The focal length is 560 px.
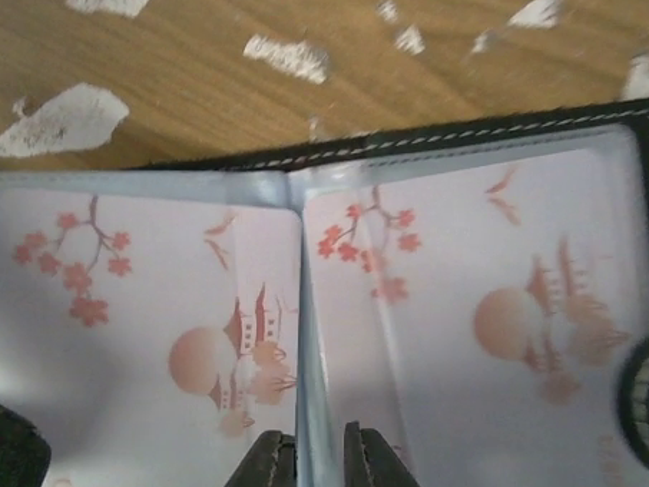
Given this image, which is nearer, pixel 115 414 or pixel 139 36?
pixel 115 414

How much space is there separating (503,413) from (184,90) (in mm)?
93

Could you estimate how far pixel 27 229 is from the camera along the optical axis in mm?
109

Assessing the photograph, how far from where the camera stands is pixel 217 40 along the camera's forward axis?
12.5 centimetres

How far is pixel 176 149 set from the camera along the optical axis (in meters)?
0.125

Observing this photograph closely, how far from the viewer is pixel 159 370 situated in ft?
0.354

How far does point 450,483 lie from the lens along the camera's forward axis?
0.095m

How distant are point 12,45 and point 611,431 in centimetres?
15.2

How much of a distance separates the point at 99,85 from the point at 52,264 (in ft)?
0.150

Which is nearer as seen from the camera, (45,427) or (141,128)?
(45,427)

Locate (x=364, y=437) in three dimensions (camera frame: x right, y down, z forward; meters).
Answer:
(0.006, 0.031, 0.088)

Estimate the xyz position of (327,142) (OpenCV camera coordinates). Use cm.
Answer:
(0.1, -2.1, 11.8)

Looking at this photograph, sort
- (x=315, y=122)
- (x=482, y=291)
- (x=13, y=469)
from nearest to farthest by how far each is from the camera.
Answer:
(x=13, y=469), (x=482, y=291), (x=315, y=122)

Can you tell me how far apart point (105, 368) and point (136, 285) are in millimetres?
17

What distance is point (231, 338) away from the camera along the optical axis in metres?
0.108

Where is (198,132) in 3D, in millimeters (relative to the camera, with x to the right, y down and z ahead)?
(-28, -24, 124)

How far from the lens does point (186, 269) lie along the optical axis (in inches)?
4.31

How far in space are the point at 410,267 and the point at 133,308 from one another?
0.177ft

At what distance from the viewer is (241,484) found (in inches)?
2.82

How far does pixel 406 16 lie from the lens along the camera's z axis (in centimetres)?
11.7

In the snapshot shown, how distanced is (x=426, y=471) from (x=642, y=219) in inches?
2.28

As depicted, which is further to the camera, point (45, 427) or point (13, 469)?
point (45, 427)

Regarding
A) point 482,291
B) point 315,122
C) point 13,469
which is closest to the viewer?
point 13,469
